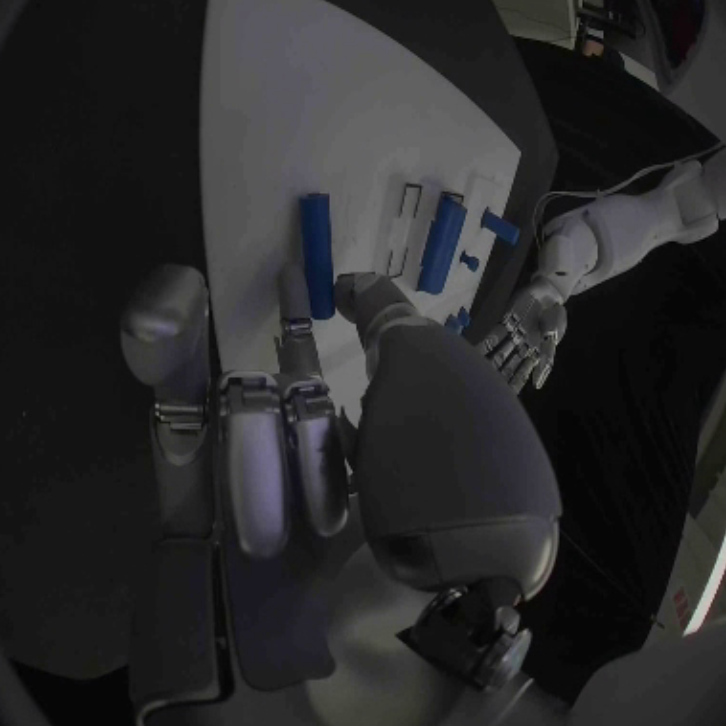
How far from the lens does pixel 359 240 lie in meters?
0.160

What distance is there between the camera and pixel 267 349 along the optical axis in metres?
0.149

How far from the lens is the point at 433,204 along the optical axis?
0.169 metres

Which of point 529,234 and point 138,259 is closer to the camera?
point 138,259

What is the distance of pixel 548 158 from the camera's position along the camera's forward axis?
404mm

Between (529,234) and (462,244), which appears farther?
(529,234)

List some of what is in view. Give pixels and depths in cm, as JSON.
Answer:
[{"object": "blue bar", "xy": [320, 251], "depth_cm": 12.2}, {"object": "task board", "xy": [282, 102], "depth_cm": 8.5}]

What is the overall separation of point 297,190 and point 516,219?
443mm

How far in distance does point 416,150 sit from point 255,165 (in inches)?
4.53

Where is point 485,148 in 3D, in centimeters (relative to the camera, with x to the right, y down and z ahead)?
(12.8, -17.4, 21.0)

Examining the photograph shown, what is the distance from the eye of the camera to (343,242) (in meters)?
0.151

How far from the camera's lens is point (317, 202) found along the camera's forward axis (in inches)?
4.26

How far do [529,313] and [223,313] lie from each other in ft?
1.388

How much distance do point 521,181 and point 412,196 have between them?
0.324 m

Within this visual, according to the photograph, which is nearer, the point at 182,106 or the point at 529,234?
the point at 182,106

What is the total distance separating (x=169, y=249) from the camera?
8.4 cm

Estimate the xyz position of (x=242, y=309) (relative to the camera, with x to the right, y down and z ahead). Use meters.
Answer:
(-0.063, -0.022, 0.123)

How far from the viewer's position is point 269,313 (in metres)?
0.137
